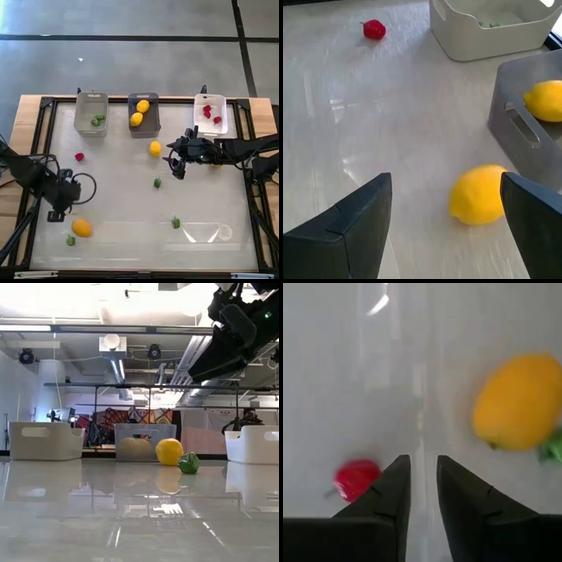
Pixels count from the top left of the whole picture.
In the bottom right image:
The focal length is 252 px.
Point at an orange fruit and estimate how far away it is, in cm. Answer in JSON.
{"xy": [520, 401], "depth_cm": 16.4}
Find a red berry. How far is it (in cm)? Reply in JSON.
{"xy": [357, 476], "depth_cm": 18.9}
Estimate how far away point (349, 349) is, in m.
0.201
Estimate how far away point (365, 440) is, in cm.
20.9
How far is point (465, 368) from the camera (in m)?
0.210
